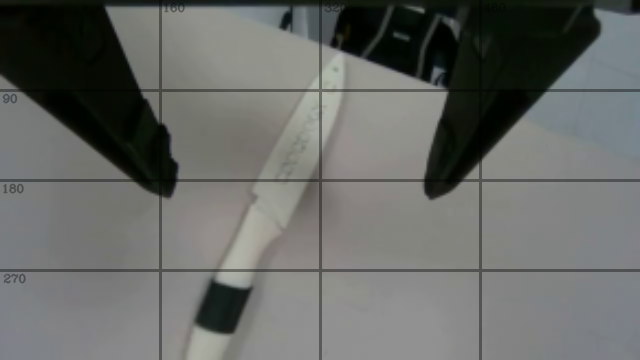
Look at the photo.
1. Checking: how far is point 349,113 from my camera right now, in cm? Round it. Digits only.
19
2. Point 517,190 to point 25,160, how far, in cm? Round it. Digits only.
26
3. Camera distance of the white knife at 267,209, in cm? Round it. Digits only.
16
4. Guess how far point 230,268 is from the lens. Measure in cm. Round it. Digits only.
16
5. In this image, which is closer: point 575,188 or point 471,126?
point 471,126
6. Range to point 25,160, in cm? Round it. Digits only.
16
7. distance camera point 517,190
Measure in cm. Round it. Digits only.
19
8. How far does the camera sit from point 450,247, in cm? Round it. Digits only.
18
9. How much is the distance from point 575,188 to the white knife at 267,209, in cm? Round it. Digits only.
18
